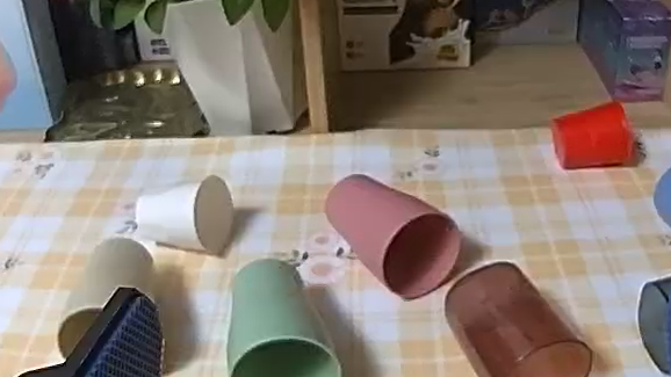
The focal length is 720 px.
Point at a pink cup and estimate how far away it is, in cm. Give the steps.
Position in the image: (383, 223)
Edge pixels: (364, 262), (418, 200)
Apparent span = √((418 - 364)² + (262 - 200)²) = 82 px
Real span ≈ 6.0 cm
Distance from the camera = focal length × real span / apparent span = 720 × 6.0 / 82 = 52.7 cm
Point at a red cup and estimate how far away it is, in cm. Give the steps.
Position in the image: (590, 139)
Edge pixels: (556, 151), (632, 129)
Apparent span = √((632 - 556)² + (151 - 129)²) = 79 px
Real span ≈ 7.6 cm
Distance from the camera = focal length × real span / apparent span = 720 × 7.6 / 79 = 69.3 cm
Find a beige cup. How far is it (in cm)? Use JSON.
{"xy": [118, 265], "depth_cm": 48.7}
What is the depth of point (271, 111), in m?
0.774
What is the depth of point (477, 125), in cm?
82.1
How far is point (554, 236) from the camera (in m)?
0.603
